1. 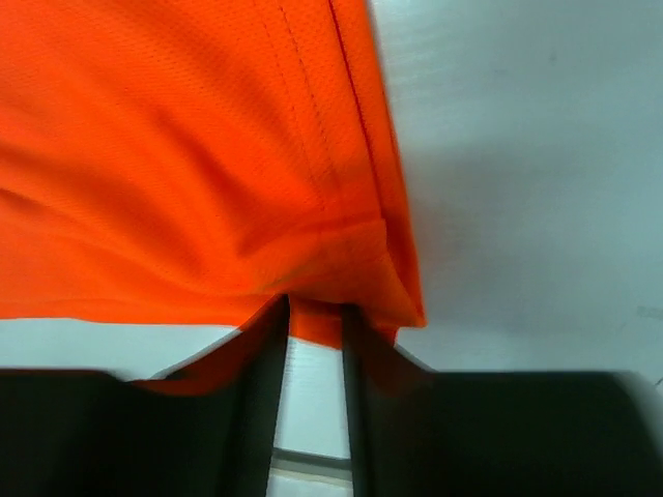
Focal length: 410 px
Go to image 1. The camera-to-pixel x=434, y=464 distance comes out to 3.7 centimetres.
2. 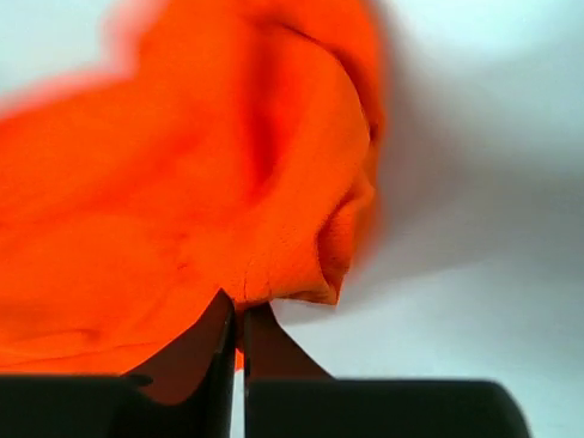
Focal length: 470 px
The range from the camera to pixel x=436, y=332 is 23.6 centimetres.
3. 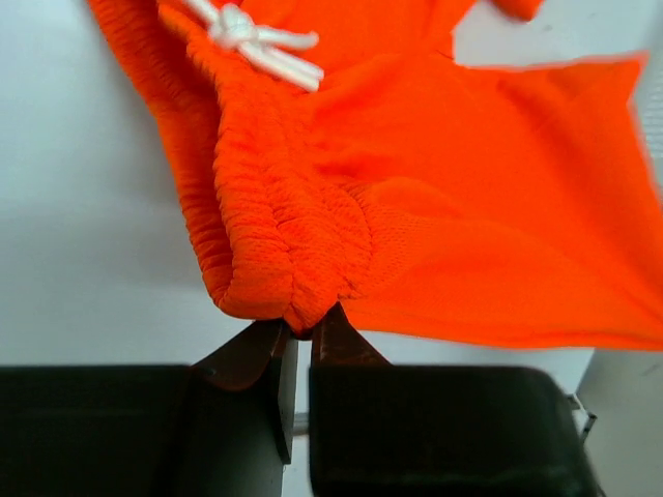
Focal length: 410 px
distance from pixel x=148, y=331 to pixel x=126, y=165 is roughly 14.2 centimetres
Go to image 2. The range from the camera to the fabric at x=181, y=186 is 24.2 centimetres.
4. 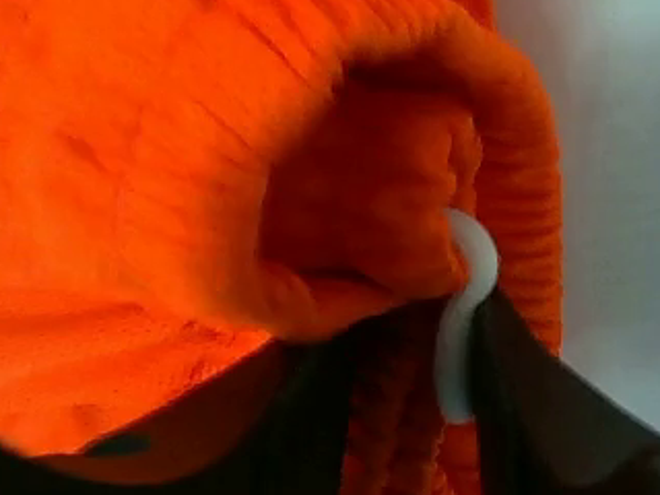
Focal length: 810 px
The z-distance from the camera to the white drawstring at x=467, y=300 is 12.5 centimetres.
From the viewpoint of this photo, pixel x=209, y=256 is 10.5 centimetres away.
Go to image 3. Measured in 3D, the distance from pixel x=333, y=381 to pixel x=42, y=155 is 31.9 centimetres.
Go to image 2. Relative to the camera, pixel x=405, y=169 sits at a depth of 20.6 centimetres.
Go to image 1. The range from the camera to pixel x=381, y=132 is 11.7 centimetres.
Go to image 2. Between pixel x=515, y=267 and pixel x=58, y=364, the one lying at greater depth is pixel x=58, y=364.
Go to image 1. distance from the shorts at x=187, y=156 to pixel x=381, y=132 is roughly 6.3 centimetres
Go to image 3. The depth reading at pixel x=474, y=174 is 35.5 centimetres.
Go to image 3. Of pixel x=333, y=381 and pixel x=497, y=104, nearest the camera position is pixel x=333, y=381.
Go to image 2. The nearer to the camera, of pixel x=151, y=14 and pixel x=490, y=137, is pixel x=490, y=137.
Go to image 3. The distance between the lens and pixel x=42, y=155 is 27.9 centimetres.
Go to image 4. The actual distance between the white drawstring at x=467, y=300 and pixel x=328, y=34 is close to 4.8 centimetres.
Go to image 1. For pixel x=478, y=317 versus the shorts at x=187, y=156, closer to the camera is the shorts at x=187, y=156.
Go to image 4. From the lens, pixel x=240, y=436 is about 8.2 centimetres away.
